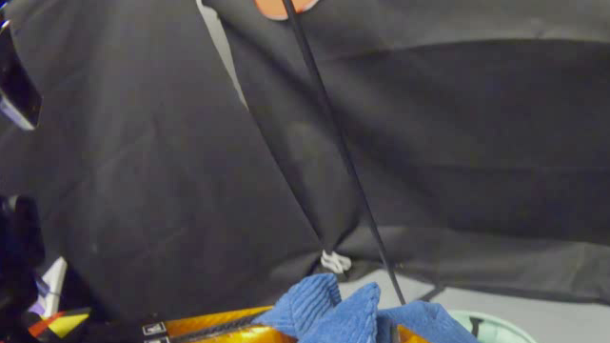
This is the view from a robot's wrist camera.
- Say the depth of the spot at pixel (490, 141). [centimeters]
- 34.8cm
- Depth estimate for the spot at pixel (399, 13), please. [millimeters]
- 345mm
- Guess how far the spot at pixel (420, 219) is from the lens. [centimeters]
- 50.4cm
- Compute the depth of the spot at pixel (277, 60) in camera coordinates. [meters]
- 0.575m
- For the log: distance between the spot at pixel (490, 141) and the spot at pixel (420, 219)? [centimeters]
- 21.8cm
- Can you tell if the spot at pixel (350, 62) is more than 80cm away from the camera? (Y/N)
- N
